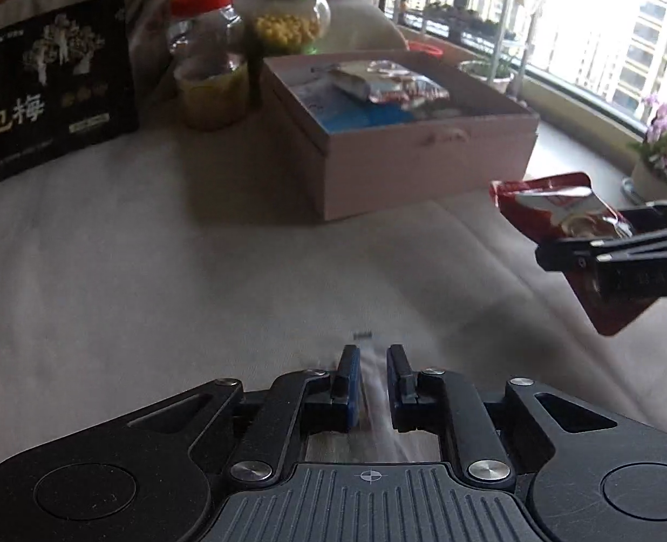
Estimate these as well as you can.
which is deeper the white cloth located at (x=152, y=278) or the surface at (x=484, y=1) The surface at (x=484, y=1) is deeper.
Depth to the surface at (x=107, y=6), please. It's 12.3 inches away.
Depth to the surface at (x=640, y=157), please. That's 54.6 inches.
